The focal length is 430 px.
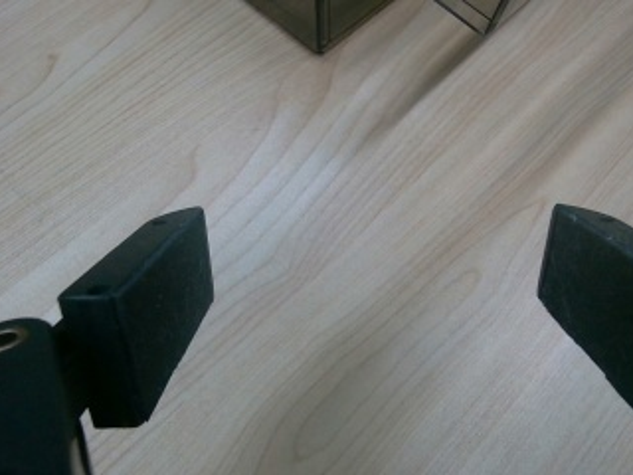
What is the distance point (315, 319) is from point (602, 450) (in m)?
0.120

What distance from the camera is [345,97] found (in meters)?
0.215

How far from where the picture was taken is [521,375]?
16.4 centimetres

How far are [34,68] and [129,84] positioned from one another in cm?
5.1

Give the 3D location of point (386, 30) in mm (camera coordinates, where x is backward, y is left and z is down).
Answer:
(-229, -38, -112)

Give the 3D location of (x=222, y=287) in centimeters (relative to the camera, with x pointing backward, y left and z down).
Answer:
(-18.2, 3.9, 2.1)

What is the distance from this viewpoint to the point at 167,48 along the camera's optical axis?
0.229 meters

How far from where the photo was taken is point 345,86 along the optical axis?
0.712 feet

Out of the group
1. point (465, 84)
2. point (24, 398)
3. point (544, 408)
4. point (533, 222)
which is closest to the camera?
point (24, 398)

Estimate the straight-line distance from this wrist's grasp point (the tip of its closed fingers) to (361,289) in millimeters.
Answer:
72

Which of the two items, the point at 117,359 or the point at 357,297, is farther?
the point at 357,297

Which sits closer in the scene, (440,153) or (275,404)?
(275,404)

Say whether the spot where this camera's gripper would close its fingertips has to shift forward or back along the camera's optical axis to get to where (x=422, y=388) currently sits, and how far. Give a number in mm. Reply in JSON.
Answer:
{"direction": "forward", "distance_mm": 53}

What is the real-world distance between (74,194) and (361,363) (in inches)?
5.80

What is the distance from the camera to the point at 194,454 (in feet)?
0.523

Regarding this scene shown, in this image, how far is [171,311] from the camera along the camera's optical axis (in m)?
0.086

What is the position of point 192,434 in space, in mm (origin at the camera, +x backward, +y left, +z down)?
(-162, 45, 73)

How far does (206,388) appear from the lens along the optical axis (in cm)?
16.8

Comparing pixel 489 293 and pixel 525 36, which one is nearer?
pixel 489 293

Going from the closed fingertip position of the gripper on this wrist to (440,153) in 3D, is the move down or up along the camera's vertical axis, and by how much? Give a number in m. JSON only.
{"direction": "up", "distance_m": 0.042}

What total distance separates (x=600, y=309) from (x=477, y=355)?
0.093 meters

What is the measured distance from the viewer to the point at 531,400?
0.160m

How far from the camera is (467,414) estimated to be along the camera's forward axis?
0.524 ft

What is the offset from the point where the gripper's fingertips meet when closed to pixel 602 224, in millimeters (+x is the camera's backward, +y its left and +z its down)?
(28, -40, -5)

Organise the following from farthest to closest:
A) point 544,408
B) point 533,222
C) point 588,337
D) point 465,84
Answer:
1. point 465,84
2. point 533,222
3. point 544,408
4. point 588,337

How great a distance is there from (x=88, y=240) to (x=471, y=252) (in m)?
0.167

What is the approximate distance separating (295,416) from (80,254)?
0.375ft
